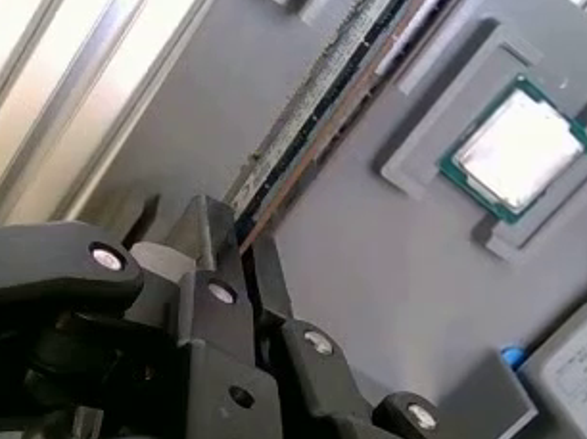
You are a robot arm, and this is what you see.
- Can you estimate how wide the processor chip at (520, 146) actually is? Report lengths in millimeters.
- About 36 millimeters.
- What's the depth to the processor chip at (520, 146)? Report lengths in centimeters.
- About 24.2 centimeters.
